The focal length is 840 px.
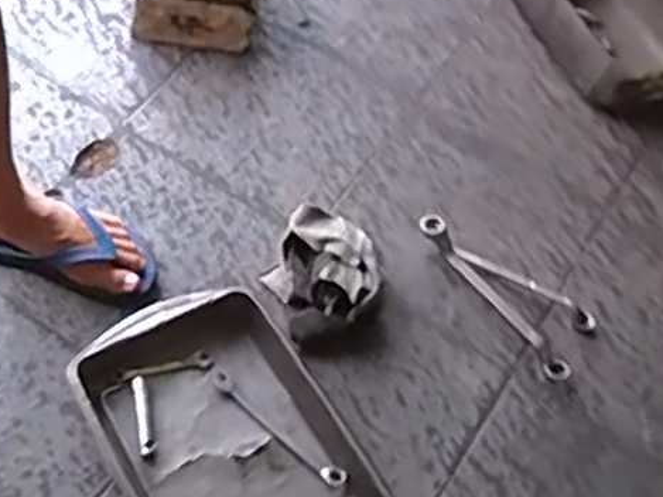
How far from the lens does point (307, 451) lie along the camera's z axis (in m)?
0.940

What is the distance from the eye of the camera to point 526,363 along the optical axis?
106.8cm

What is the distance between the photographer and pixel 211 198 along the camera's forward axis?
3.593ft

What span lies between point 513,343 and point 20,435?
59.5 centimetres

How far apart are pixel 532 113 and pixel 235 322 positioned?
0.574 m

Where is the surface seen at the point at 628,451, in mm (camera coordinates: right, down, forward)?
(331, 240, 1047)

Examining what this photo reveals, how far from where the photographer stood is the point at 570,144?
4.240 ft

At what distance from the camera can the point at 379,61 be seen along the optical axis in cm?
130.0

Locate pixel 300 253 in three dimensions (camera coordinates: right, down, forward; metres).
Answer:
(-0.044, 0.008, 1.034)

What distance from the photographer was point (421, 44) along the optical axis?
132.8 cm

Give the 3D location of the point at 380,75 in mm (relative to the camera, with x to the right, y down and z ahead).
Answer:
(57, -243, 1289)

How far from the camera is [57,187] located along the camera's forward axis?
41.20 inches

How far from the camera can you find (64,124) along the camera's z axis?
110.2 cm

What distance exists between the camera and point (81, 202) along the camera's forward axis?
1.041 metres
